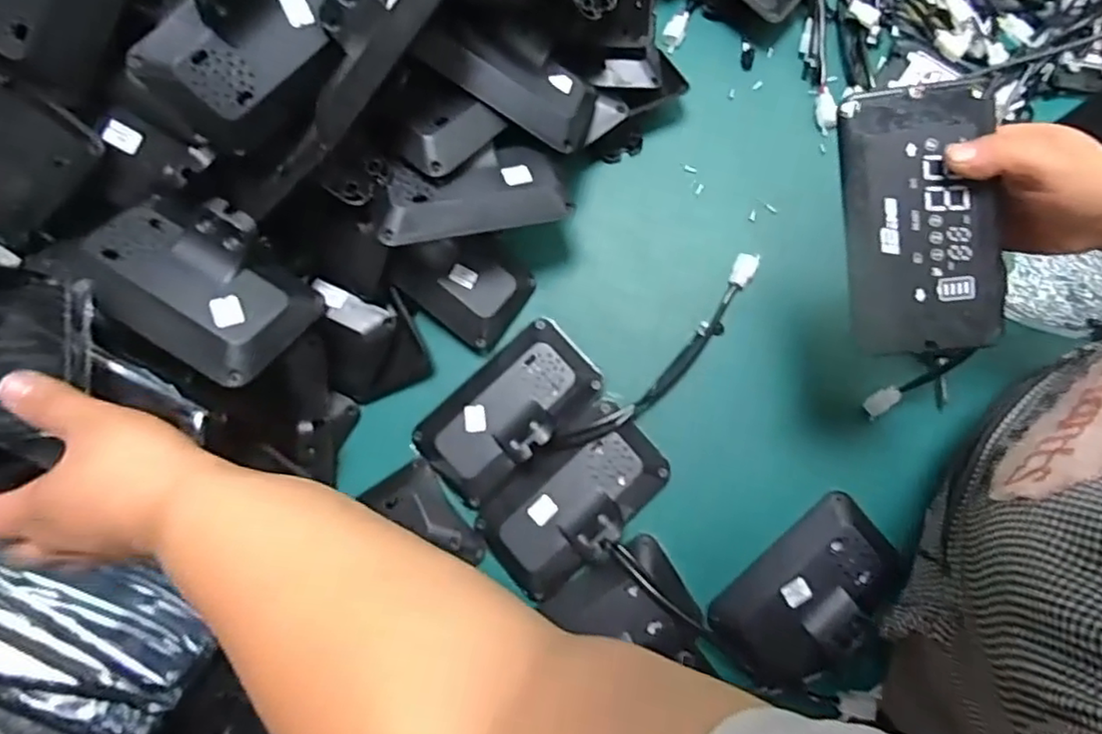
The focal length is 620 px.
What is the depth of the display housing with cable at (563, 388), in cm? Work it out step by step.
Edges: (417, 450), (760, 262)
Real size ≈ 34.8 cm
Size in pixels = √((760 − 417)² + (450 − 262)²) = 391 px
Depth = focal length × real size / size in pixels = 620 × 34.8 / 391 = 55.2 cm
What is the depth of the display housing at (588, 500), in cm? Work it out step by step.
Edges: (499, 564), (648, 439)
Real size ≈ 16.4 cm
Size in pixels = √((648 − 499)² + (564 − 439)²) = 194 px
Depth = focal length × real size / size in pixels = 620 × 16.4 / 194 = 52.4 cm
